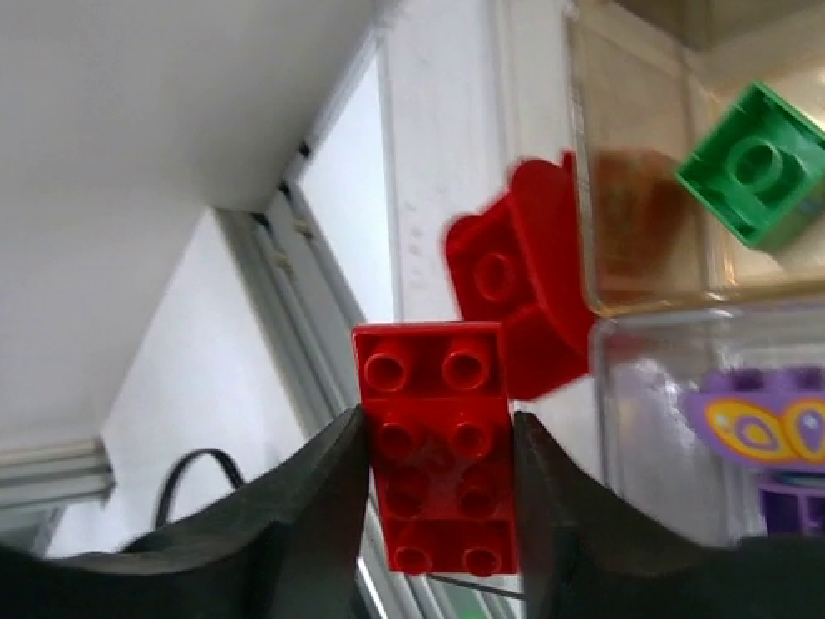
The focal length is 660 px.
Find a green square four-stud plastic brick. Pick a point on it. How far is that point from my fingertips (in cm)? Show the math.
Where the fingertips would meet: pixel (439, 425), depth: about 14.9 cm
Green square four-stud plastic brick: pixel (767, 170), depth: about 16.5 cm
Forward = object depth - fingertip depth = 16.5 - 14.9 = 1.6 cm
Right of the fingertips: about 8.3 cm
Down from the fingertips: about -6.3 cm
Distance = sqrt(forward^2 + right^2 + down^2) = sqrt(1.6^2 + 8.3^2 + (-6.3)^2) = 10.5 cm
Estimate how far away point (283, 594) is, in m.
0.08
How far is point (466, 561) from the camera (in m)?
0.14
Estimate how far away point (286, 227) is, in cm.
40.0
